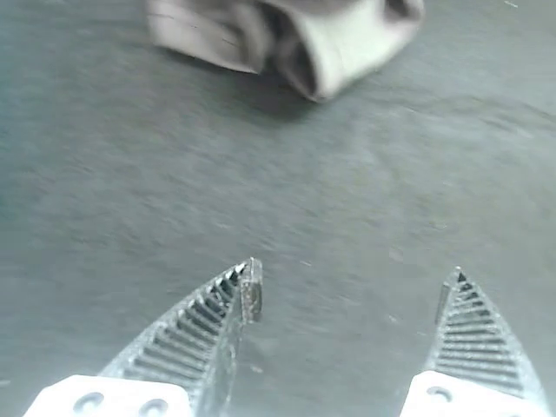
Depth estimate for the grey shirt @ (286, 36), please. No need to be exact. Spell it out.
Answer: one hundred eighty millimetres
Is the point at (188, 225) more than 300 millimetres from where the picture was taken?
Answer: no
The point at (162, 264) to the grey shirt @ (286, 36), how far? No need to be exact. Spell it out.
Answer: one hundred fifteen millimetres
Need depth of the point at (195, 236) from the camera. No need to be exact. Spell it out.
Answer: one hundred fifty-five millimetres
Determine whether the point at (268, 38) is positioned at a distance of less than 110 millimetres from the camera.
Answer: no
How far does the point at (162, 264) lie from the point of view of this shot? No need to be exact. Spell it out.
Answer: one hundred forty-nine millimetres
